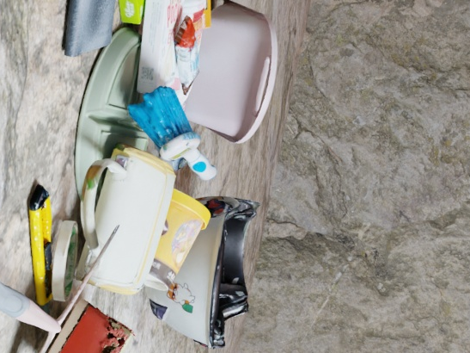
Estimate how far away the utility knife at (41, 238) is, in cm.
81.5
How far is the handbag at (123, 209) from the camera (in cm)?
88.6
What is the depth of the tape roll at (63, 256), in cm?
84.8
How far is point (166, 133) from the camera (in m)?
0.969
